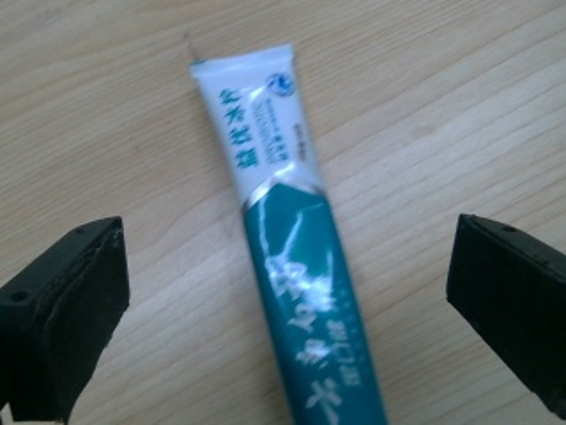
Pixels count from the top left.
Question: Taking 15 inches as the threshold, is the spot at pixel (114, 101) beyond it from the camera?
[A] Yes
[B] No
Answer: B

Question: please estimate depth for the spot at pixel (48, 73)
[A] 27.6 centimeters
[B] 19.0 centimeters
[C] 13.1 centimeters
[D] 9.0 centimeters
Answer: B

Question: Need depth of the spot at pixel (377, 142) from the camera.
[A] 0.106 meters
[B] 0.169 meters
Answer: B

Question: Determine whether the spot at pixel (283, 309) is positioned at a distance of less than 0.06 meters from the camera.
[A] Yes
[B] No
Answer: B

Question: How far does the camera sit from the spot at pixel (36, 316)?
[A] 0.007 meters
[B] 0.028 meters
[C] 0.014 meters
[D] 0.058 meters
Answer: D

